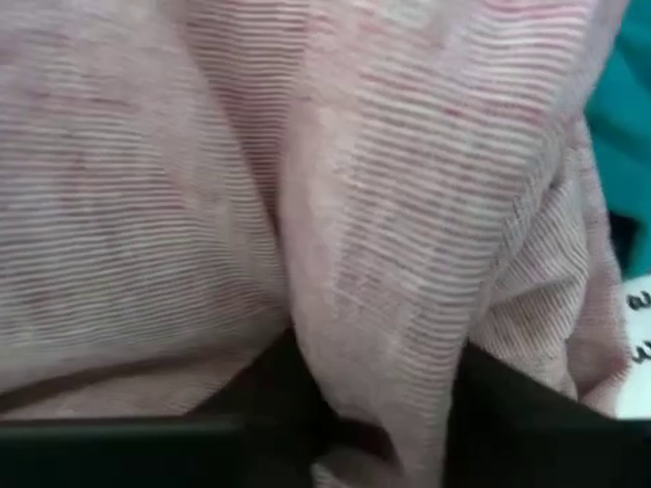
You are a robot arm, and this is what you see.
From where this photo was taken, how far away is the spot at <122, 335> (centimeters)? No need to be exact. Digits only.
8
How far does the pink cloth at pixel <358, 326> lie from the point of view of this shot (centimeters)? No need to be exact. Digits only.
7
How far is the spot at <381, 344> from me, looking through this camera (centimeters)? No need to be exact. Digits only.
7
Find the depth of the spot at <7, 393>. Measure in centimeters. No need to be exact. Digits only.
8
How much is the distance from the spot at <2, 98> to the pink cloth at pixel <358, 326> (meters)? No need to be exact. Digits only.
0.06
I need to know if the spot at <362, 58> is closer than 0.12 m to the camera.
yes
